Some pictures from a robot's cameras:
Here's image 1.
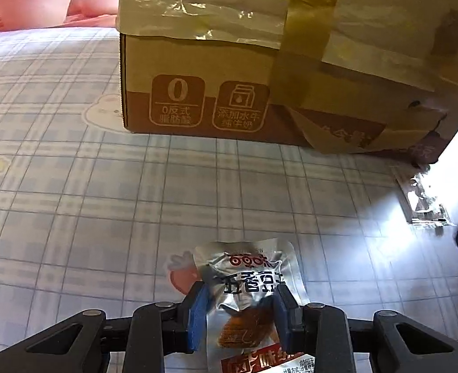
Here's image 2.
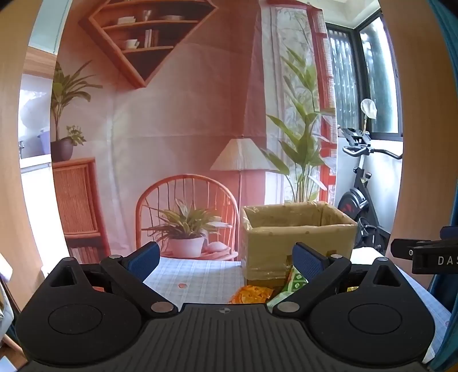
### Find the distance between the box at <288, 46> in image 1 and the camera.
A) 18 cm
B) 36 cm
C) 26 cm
A

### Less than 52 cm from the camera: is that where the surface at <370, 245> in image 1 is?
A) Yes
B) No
A

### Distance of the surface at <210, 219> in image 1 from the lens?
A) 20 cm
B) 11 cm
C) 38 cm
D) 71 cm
A

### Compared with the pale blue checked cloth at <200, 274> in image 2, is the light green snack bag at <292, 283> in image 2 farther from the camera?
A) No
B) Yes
A

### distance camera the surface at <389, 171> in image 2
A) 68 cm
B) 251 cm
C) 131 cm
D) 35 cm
C

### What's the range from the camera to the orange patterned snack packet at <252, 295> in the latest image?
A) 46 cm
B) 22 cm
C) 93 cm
A

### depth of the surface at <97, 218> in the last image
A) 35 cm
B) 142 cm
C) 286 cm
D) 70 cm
D

